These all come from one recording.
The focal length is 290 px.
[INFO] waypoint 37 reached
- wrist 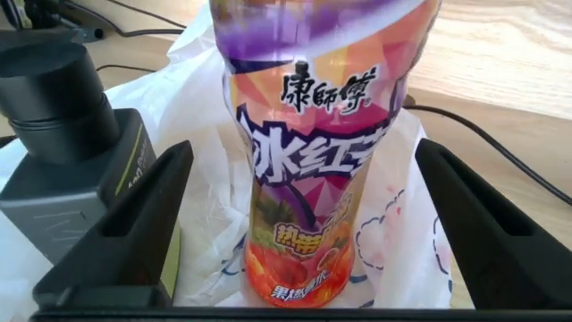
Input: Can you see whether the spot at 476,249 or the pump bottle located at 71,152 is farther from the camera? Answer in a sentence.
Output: When the spot at 476,249 and the pump bottle located at 71,152 are compared by camera distance, the farther is the pump bottle located at 71,152.
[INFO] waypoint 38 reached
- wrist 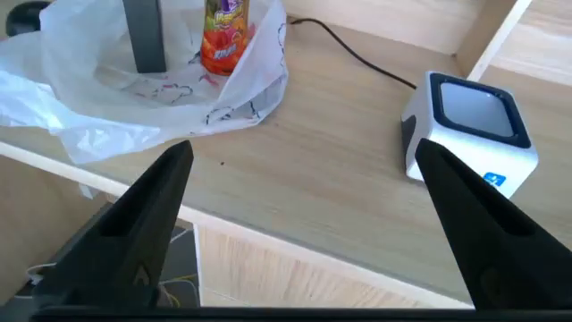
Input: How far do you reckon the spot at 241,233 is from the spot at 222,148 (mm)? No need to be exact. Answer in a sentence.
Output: The vector from the spot at 241,233 to the spot at 222,148 has a length of 78 mm.
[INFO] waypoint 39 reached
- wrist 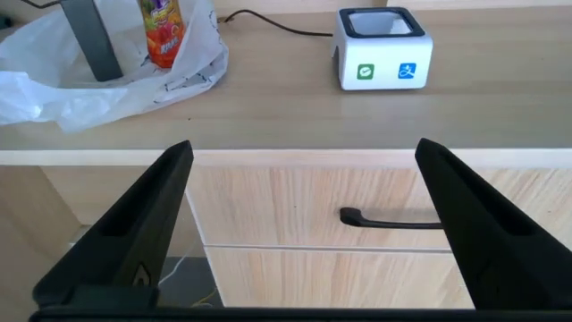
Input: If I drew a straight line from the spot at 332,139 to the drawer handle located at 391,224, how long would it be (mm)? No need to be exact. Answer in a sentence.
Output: The real-world distance between the spot at 332,139 and the drawer handle located at 391,224 is approximately 104 mm.
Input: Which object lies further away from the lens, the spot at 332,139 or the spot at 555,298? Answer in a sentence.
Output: Of the spot at 332,139 and the spot at 555,298, the one sitting further away is the spot at 332,139.
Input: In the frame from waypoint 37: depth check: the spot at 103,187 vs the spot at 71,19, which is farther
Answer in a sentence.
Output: Of the spot at 103,187 and the spot at 71,19, the one sitting further away is the spot at 71,19.
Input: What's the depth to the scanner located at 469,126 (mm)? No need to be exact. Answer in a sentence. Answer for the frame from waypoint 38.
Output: The camera is separated from the scanner located at 469,126 by 250 mm.
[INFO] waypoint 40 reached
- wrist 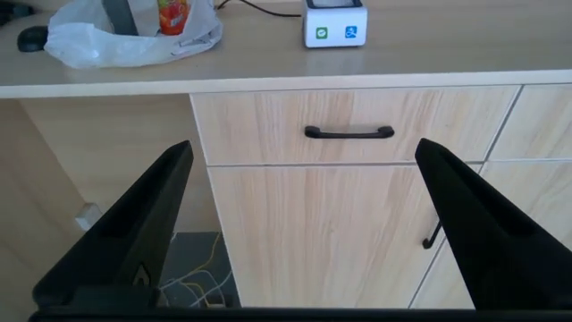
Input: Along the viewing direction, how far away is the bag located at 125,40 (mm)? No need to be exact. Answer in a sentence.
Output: Along the camera's viewing axis, the bag located at 125,40 is 335 mm out.
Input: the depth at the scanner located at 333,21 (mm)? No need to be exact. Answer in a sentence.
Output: The distance between the camera and the scanner located at 333,21 comes out to 406 mm.
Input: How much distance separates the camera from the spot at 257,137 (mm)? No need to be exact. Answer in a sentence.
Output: Measured from the camera, the spot at 257,137 is 404 mm away.
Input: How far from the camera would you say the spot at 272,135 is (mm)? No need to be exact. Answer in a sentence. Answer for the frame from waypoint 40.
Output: The camera is separated from the spot at 272,135 by 402 mm.
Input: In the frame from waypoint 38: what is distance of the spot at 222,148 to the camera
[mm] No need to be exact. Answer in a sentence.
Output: The range from the camera to the spot at 222,148 is 248 mm.
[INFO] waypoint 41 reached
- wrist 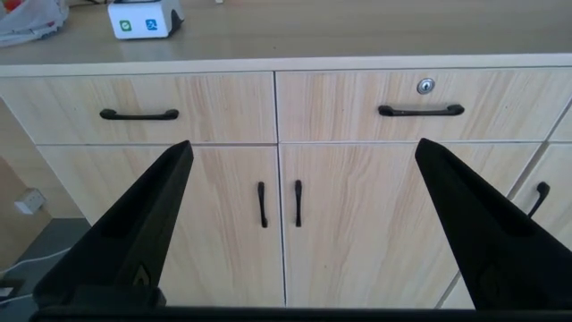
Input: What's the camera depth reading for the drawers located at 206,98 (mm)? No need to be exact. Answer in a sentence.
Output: The distance between the camera and the drawers located at 206,98 comes out to 412 mm.
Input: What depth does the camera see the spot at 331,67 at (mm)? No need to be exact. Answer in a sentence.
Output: The scene depth at the spot at 331,67 is 376 mm.
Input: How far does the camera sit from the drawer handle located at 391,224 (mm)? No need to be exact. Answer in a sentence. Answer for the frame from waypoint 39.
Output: The depth of the drawer handle located at 391,224 is 279 mm.
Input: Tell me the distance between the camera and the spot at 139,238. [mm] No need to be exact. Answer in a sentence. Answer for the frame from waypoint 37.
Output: The picture puts the spot at 139,238 at a depth of 74 mm.
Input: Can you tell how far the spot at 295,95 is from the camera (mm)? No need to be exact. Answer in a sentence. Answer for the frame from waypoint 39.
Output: In camera coordinates, the spot at 295,95 has a depth of 312 mm.
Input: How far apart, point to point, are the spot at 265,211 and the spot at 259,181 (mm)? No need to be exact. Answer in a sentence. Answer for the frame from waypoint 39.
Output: The estimated distance from the spot at 259,181 to the spot at 265,211 is 40 mm.
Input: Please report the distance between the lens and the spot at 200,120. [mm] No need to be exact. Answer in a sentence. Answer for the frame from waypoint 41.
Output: The camera sees the spot at 200,120 at a depth of 434 mm.
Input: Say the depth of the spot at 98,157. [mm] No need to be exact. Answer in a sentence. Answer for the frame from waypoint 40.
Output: The distance between the lens and the spot at 98,157 is 938 mm.
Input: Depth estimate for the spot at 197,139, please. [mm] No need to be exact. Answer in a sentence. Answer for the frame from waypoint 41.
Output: The depth of the spot at 197,139 is 456 mm.
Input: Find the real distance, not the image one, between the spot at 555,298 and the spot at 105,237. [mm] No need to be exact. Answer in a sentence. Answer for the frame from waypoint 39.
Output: The estimated distance from the spot at 105,237 to the spot at 555,298 is 104 mm.
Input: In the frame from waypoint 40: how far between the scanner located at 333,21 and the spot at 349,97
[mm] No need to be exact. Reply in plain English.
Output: Straight-line distance, the scanner located at 333,21 to the spot at 349,97: 124 mm.
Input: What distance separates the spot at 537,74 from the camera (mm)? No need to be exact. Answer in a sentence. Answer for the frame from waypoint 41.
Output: The camera is separated from the spot at 537,74 by 362 mm.
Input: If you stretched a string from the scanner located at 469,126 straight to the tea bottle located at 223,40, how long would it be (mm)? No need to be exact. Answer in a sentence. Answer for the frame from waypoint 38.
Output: Between the scanner located at 469,126 and the tea bottle located at 223,40, the distance is 261 mm.
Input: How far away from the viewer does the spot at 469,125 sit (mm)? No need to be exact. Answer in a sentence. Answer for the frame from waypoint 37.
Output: Relative to the camera, the spot at 469,125 sits at a depth of 275 mm.
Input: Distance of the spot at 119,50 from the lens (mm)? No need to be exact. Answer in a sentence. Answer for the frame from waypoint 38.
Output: The picture puts the spot at 119,50 at a depth of 328 mm.
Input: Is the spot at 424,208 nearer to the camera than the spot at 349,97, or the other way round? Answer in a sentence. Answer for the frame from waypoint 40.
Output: Of the two, the spot at 349,97 and the spot at 424,208, the one nearest the camera is the spot at 349,97.
